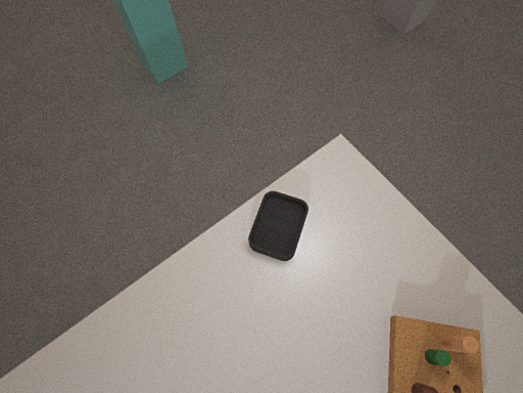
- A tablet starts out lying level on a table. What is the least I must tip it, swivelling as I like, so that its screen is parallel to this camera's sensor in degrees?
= 22
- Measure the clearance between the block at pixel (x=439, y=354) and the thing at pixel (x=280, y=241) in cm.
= 17.8
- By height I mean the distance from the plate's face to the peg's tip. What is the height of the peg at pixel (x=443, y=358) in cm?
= 3.6
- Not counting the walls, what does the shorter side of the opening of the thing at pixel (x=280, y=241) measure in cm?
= 7.2
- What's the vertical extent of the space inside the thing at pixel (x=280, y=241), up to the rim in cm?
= 1.9
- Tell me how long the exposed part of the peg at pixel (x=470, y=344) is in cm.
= 5.9
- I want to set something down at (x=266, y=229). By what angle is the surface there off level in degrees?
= 0
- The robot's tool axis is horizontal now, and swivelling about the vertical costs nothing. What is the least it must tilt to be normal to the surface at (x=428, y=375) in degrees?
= 90
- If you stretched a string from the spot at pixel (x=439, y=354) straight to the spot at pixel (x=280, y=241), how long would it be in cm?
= 27.9
